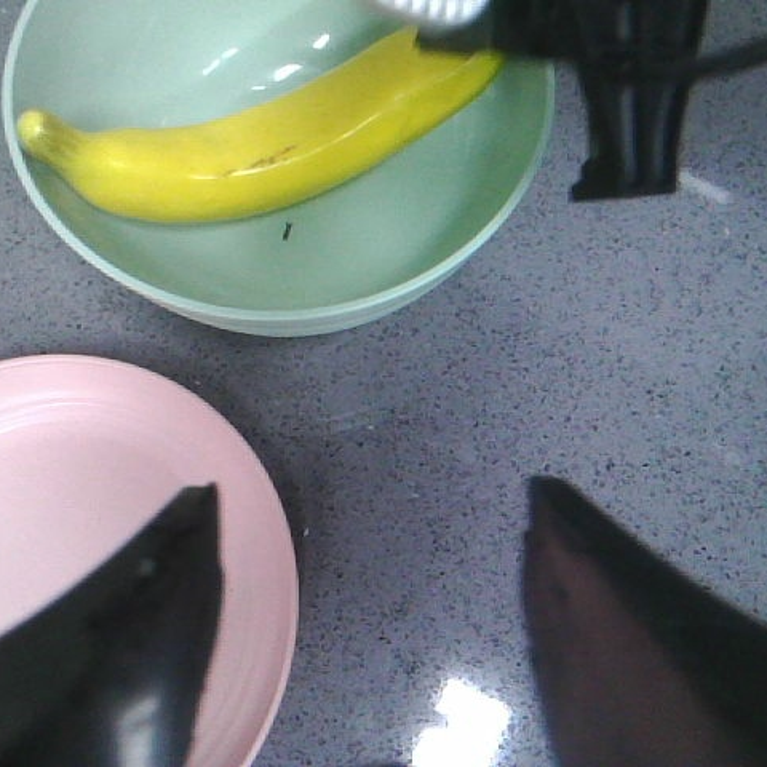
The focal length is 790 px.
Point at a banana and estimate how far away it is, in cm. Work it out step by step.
Pixel: (264, 158)
Edges: (65, 179), (485, 87)
Span in the image = sqrt((485 - 65)^2 + (179 - 87)^2) = 430 px
Real span ≈ 16.4 cm
Distance = focal length * real span / span in the image = 790 * 16.4 / 430 = 30.1 cm
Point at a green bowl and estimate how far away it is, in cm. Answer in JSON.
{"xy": [331, 262], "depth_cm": 35.4}
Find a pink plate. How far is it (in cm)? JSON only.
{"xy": [11, 475], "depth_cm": 32.3}
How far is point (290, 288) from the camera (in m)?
0.34
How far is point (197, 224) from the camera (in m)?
0.35
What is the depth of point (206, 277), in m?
0.33
